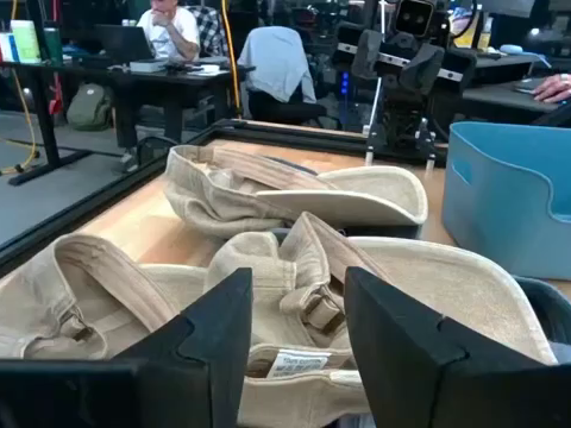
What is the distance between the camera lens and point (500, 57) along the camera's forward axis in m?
1.33

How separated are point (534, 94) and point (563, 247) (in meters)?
0.94

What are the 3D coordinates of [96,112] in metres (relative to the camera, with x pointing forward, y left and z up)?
(3.946, 1.985, 1.071)

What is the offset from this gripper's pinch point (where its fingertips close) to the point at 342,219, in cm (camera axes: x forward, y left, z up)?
(26.8, -5.0, 1.5)

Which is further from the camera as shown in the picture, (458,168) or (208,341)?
(458,168)

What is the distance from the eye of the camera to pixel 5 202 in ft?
8.04

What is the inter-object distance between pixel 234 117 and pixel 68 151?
1831 mm

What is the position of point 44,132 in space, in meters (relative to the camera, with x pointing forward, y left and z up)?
(2.947, 1.913, 0.648)

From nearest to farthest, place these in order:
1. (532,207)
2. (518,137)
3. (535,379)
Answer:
(535,379) < (532,207) < (518,137)

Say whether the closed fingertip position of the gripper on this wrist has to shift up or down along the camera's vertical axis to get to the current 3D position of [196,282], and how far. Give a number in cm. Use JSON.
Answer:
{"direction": "down", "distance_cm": 3.6}

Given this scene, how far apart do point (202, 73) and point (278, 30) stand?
4.581 ft

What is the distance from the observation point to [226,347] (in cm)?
6.7

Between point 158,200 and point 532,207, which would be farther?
point 158,200

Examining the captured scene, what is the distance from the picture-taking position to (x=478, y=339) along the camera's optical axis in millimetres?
67

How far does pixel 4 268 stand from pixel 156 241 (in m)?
0.15

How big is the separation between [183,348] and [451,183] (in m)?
0.47

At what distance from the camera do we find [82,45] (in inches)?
126.89

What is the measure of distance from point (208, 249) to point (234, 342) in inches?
13.96

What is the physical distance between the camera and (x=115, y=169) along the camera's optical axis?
3104 mm

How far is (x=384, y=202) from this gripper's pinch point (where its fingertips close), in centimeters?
26.6

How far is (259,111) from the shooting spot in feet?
11.08

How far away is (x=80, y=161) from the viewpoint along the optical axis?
10.593 ft

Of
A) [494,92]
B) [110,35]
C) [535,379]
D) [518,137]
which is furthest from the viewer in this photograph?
[110,35]

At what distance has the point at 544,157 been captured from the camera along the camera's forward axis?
0.55 metres

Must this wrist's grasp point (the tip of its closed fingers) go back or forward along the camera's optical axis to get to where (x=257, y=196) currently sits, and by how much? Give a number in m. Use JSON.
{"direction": "forward", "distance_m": 0.247}

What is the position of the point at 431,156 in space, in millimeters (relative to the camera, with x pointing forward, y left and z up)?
(707, -262, 104)

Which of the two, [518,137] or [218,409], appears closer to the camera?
[218,409]
